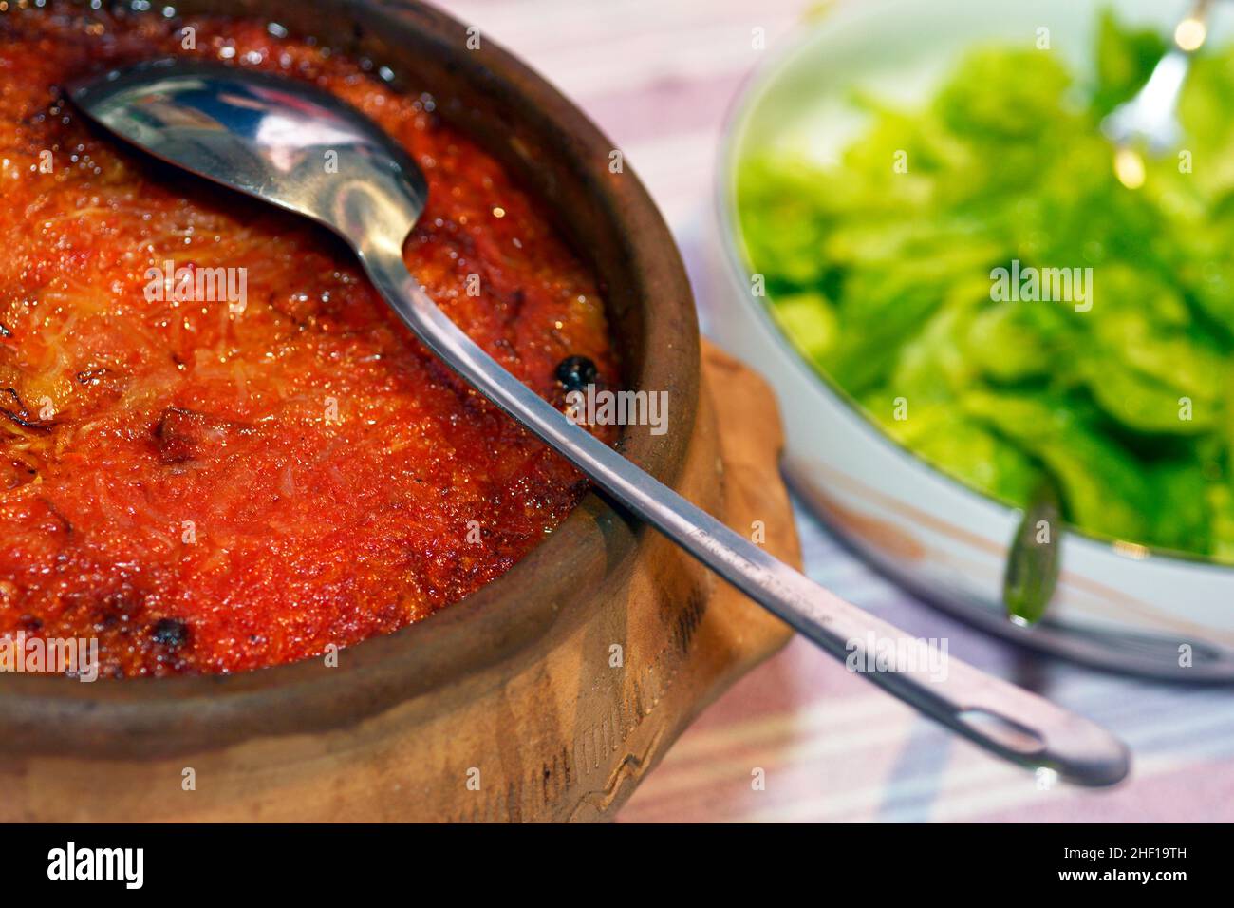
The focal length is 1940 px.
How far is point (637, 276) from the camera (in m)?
0.319
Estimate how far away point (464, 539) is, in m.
0.296
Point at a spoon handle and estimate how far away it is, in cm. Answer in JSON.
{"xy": [780, 582], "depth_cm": 28.2}
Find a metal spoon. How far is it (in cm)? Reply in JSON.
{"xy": [382, 217], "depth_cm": 32.6}
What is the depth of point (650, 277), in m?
0.317
